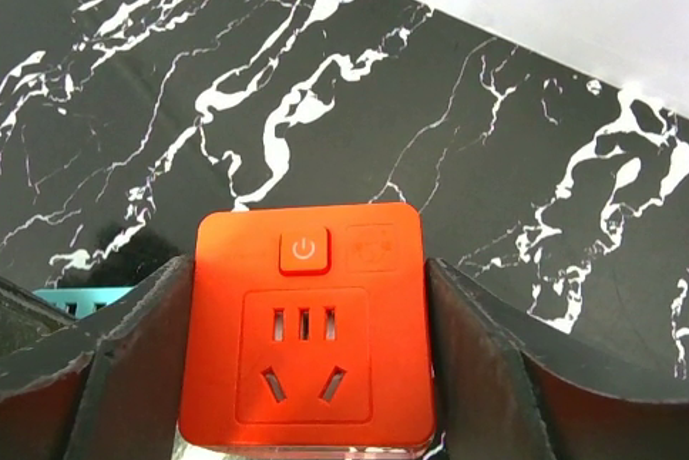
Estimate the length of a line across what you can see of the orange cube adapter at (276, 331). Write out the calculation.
Actual span ≈ 5.7 cm
Edge pixels: (190, 331), (427, 331)
Span in pixels = 427 - 190 = 237 px
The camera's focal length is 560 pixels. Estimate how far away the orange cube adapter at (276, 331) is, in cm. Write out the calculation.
Distance from the camera = focal length × actual span / span in pixels = 560 × 5.7 / 237 = 13.5 cm
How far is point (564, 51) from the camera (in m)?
0.24
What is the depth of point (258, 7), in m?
0.30
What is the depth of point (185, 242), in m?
0.25
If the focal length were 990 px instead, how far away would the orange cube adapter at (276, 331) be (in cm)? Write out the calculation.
Distance from the camera = focal length × actual span / span in pixels = 990 × 5.7 / 237 = 23.8 cm
